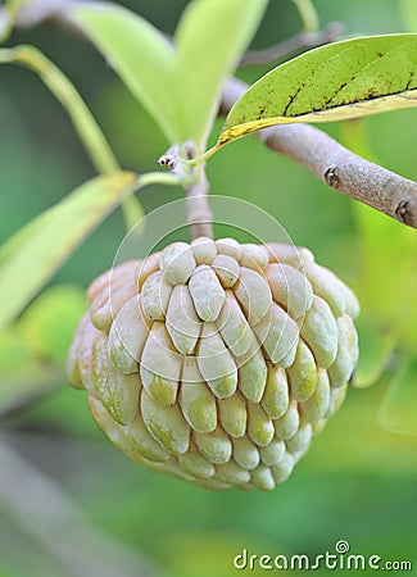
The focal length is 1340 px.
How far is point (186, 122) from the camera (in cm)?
42.2
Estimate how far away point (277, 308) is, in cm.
36.3
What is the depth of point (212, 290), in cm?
35.7
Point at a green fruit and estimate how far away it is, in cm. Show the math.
Pixel: (217, 359)
Edges: (68, 372), (356, 344)
Apparent size = √((356 - 68)² + (372 - 344)²) = 289 px
Real size ≈ 7.9 cm
Depth = focal length × real size / apparent size = 1340 × 7.9 / 289 = 36.6 cm
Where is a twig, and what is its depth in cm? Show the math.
Pixel: (293, 45)
Edges: (240, 63), (343, 27)
Apparent size = √((343 - 240)² + (63 - 27)²) = 109 px
Real size ≈ 4.1 cm
Depth = focal length × real size / apparent size = 1340 × 4.1 / 109 = 50.4 cm
